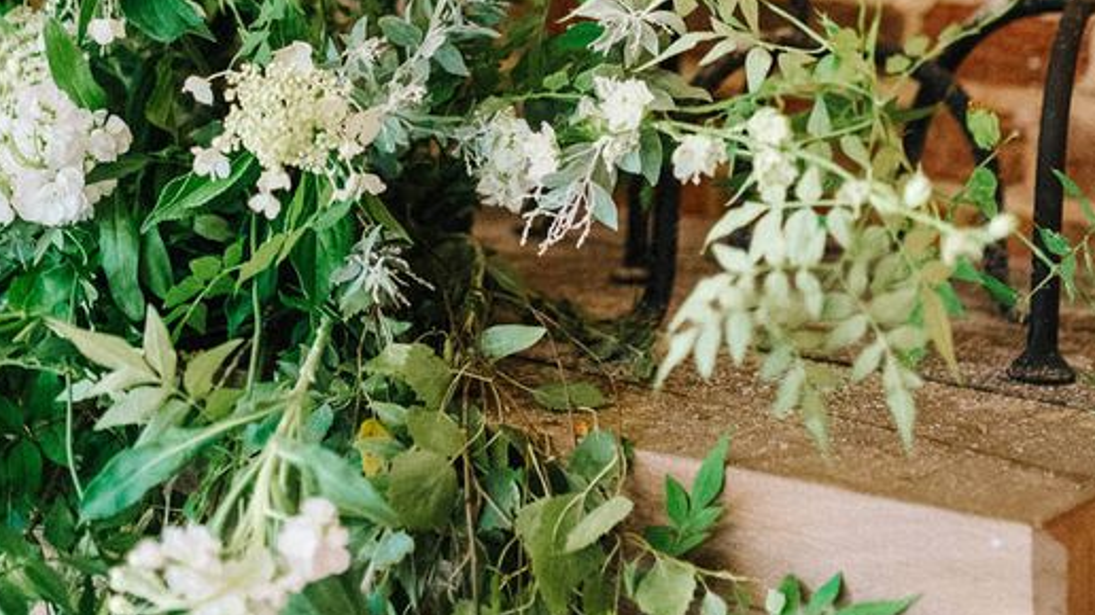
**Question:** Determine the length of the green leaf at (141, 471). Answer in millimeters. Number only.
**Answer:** 82

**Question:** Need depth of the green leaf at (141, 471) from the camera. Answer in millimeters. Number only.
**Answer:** 1567

